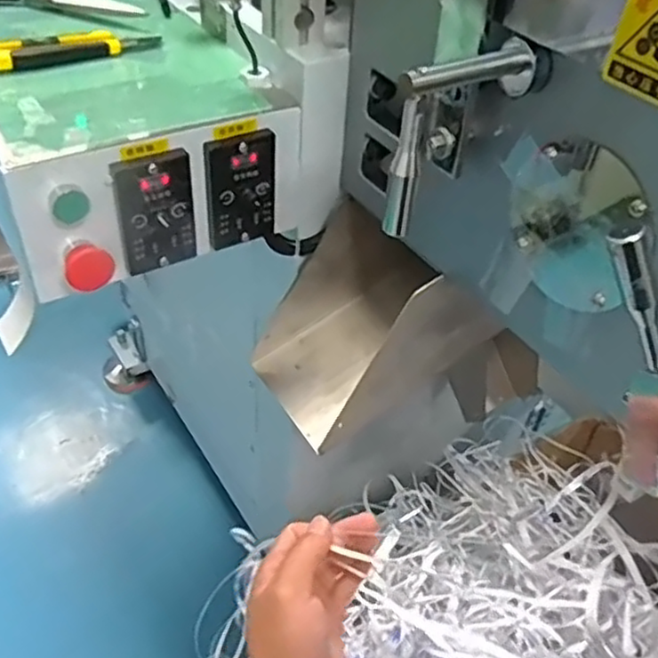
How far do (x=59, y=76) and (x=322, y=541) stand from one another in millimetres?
457

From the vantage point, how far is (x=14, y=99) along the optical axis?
0.566 metres

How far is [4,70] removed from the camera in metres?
0.598

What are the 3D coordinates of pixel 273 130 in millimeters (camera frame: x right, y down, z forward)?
(-49, -173, 606)

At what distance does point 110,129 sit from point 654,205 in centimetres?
40.2

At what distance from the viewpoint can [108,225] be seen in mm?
564

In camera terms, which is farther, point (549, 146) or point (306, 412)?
point (306, 412)

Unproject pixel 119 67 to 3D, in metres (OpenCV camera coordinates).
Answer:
(-0.191, -0.238, 0.632)

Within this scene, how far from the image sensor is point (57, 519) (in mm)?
1377

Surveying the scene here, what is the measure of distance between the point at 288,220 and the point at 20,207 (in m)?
0.253

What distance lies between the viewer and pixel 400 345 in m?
0.613

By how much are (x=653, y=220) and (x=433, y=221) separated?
17.0 cm

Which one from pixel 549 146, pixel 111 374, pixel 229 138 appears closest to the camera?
pixel 549 146

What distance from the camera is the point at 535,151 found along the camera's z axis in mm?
452

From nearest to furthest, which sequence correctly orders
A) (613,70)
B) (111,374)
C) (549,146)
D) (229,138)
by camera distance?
(613,70) → (549,146) → (229,138) → (111,374)

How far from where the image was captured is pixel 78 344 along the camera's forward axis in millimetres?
1705

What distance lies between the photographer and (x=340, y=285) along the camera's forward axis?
0.729 m

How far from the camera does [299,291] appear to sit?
725 mm

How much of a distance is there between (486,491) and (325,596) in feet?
1.324

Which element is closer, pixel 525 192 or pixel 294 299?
pixel 525 192

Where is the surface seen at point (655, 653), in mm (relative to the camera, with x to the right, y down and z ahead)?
(376, 374, 787)

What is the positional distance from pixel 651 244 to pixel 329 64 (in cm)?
31.7

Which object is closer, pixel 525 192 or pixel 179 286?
pixel 525 192
